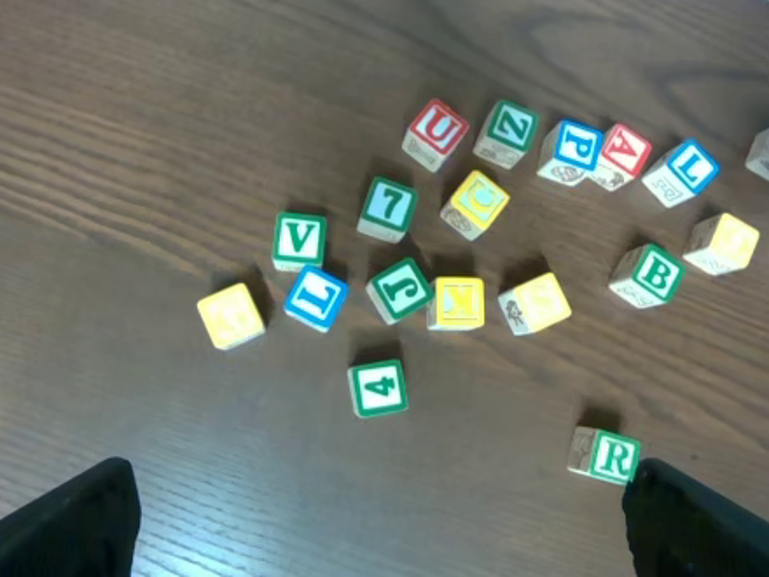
Q1. Give the horizontal offset in the image from the fingertips to the yellow cube seen at (457, 313). Round it. Answer in a sentence.
A1. The left-right offset of the yellow cube seen at (457, 313) with respect to the end effector is 5cm to the right.

Q2. Give the horizontal offset in the image from the fingertips to the blue-lettered cube seen at (317, 296). Round it. Answer in a sentence.
A2. The left-right offset of the blue-lettered cube seen at (317, 296) with respect to the end effector is 4cm to the left.

Q3. Give the horizontal offset in the image from the fingertips to the block seen at (228, 310). Round it. Answer in a sentence.
A3. The left-right offset of the block seen at (228, 310) with respect to the end effector is 9cm to the left.

Q4. Tell me how far into the scene the blue-lettered cube seen at (317, 296) sits, measured from the camera. Round it. Answer in a sentence.
A4. From the viewpoint of this photo, the blue-lettered cube seen at (317, 296) is 34cm away.

Q5. remaining fingertip advance to the block seen at (228, 310)? Round it. Answer in a sentence.
A5. Along the tool axis, the block seen at (228, 310) sits beyond the tool tip by 22cm.

Q6. The yellow cube seen at (457, 313) — depth? Round it. Answer in a sentence.
A6. Looking through the camera, the yellow cube seen at (457, 313) is about 35cm away.

